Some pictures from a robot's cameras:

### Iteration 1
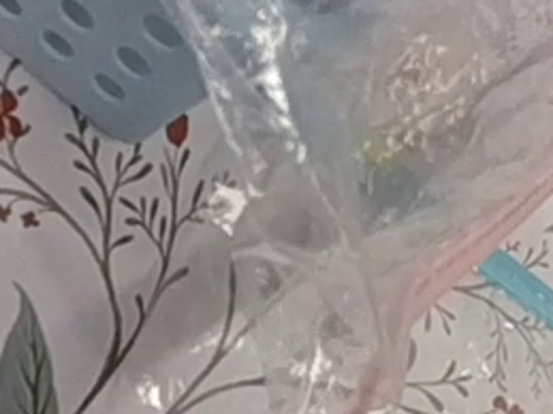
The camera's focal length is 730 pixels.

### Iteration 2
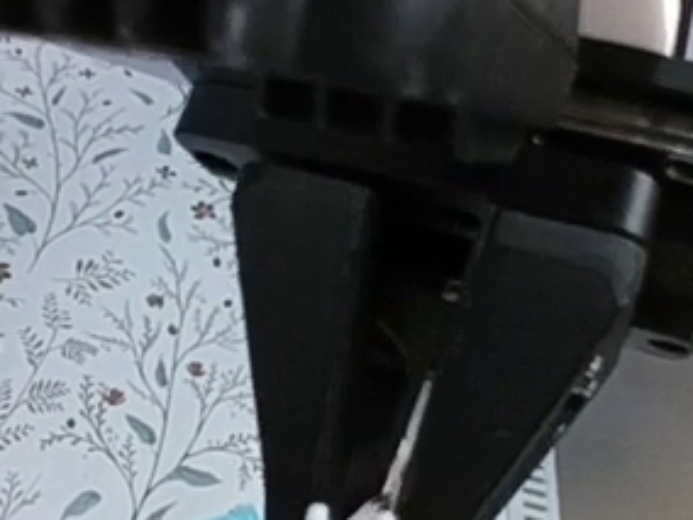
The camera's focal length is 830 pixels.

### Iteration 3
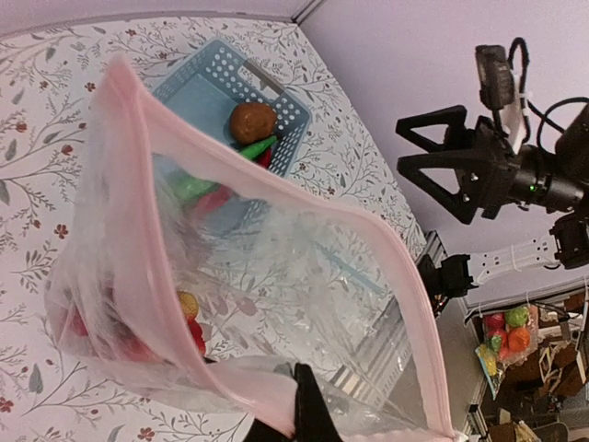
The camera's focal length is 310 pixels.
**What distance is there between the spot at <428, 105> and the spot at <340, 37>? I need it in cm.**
Going straight from the spot at <428, 105> to the spot at <340, 37> covers 30.7 centimeters.

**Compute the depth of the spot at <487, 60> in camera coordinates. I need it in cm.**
The spot at <487, 60> lies at roughly 19.6 centimeters from the camera.

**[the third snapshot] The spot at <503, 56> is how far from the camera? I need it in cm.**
The estimated depth of the spot at <503, 56> from the camera is 18.8 centimeters.

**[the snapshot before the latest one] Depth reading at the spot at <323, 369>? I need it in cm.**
The depth of the spot at <323, 369> is 11.2 centimeters.

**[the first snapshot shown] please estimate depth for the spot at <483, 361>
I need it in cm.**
Measured from the camera, the spot at <483, 361> is 22.4 centimeters away.

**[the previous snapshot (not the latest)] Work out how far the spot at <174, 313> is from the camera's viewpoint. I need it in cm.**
The photo places the spot at <174, 313> at a depth of 52.9 centimeters.

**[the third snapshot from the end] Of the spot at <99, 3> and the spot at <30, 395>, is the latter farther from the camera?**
Yes

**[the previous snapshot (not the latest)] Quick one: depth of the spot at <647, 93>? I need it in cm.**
Along the camera's viewing axis, the spot at <647, 93> is 10.7 centimeters out.

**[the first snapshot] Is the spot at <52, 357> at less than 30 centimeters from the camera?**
Yes

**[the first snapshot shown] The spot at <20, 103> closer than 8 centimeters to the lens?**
No

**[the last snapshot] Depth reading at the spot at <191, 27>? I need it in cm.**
Looking through the camera, the spot at <191, 27> is about 51.6 centimeters away.

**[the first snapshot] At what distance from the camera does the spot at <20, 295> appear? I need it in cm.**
Relative to the camera, the spot at <20, 295> sits at a depth of 15.5 centimeters.

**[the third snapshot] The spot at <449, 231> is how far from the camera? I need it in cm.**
The estimated depth of the spot at <449, 231> from the camera is 82.0 centimeters.

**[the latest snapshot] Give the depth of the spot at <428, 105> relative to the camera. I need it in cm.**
The photo places the spot at <428, 105> at a depth of 70.5 centimeters.

